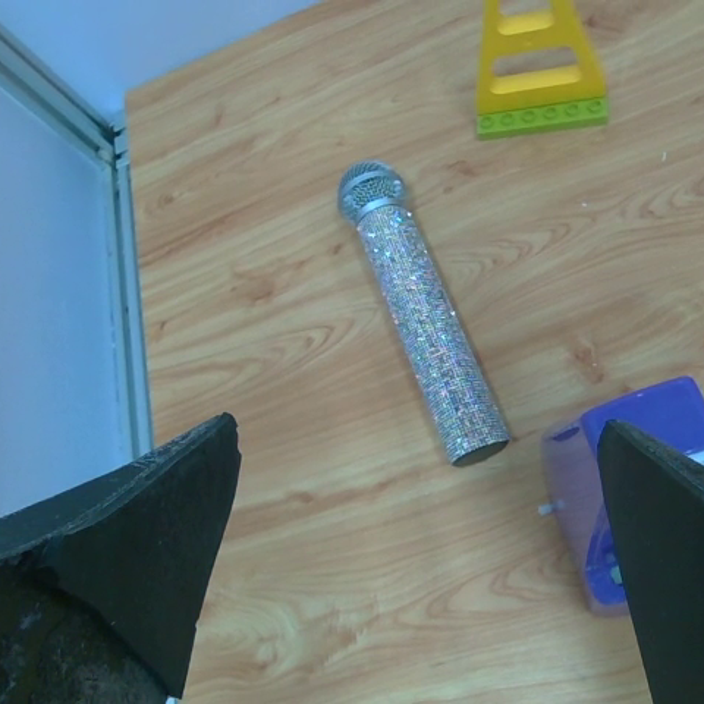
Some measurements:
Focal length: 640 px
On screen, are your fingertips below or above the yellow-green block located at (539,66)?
Below.

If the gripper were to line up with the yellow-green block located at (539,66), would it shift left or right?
Right.

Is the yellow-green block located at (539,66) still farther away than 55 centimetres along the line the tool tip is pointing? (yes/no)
No.

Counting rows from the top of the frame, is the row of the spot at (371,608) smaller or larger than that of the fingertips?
Larger.

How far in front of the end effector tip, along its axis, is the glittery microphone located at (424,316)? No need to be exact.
Around 20 centimetres.

